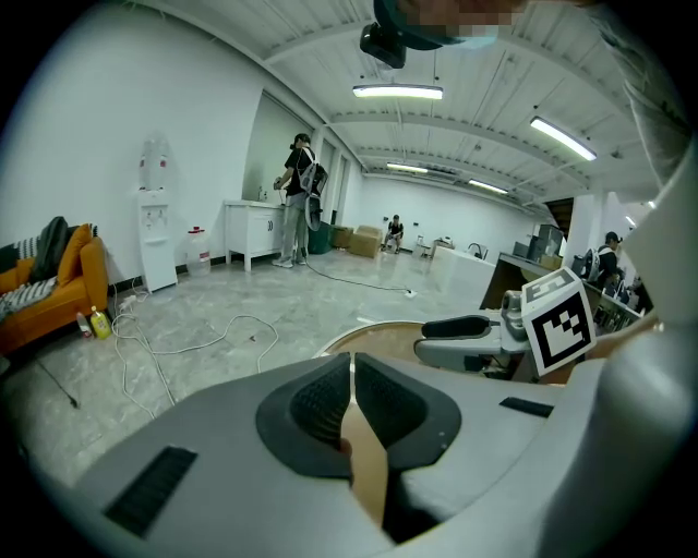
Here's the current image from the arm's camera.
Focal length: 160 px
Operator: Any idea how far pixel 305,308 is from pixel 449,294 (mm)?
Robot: around 2069 mm
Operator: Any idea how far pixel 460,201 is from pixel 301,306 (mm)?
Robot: around 5821 mm
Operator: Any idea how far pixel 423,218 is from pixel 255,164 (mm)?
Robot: around 4944 mm
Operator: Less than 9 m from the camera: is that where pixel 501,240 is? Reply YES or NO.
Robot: YES
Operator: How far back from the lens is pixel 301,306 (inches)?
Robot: around 52.4 in
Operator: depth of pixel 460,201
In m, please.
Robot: around 4.528 m
